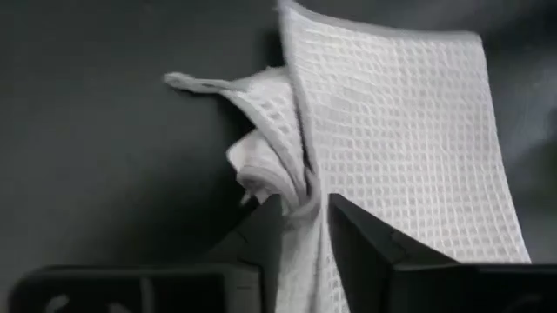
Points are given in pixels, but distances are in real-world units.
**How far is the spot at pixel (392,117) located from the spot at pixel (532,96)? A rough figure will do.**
The distance separating the spot at pixel (392,117) and the spot at pixel (532,96) is roughly 197 mm.

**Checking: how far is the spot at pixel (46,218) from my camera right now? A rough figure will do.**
The spot at pixel (46,218) has a depth from the camera of 124 mm.

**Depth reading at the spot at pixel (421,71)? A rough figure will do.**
The estimated depth of the spot at pixel (421,71) from the camera is 177 mm.

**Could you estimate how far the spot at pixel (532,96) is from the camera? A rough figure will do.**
Measured from the camera, the spot at pixel (532,96) is 260 mm away.

